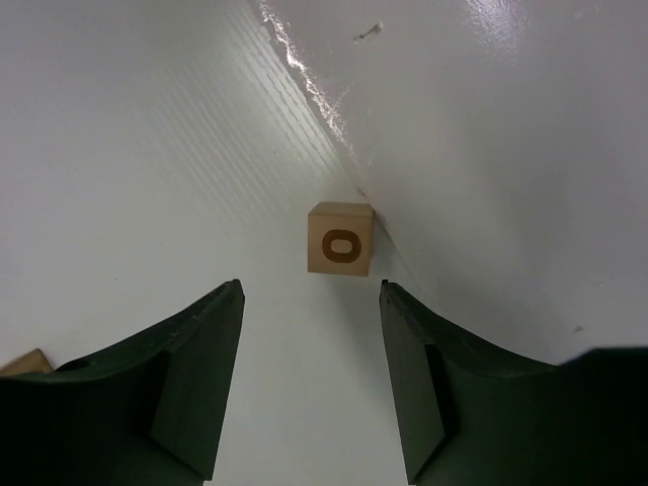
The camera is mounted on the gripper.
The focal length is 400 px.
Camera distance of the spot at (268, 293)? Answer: Depth: 229 mm.
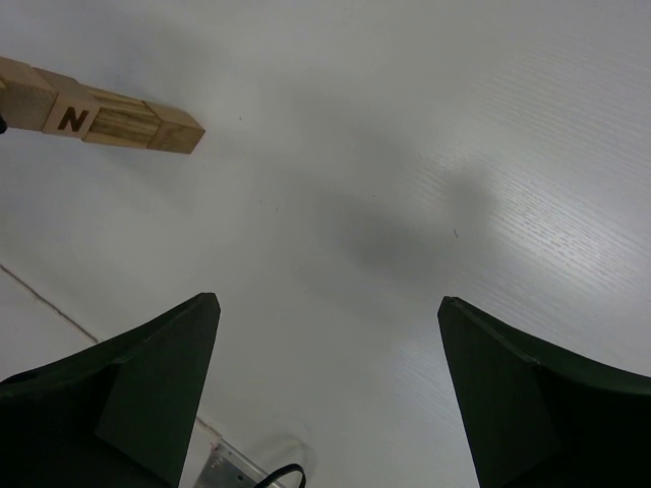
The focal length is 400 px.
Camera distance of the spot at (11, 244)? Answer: Depth: 487 mm.
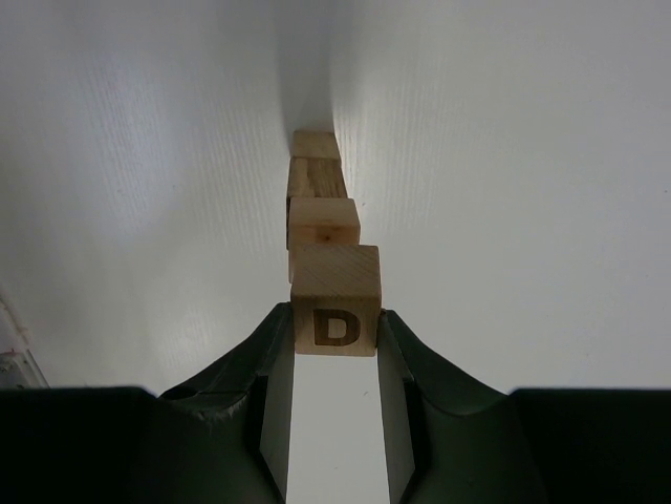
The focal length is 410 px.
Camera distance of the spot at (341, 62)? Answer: Depth: 272 mm.
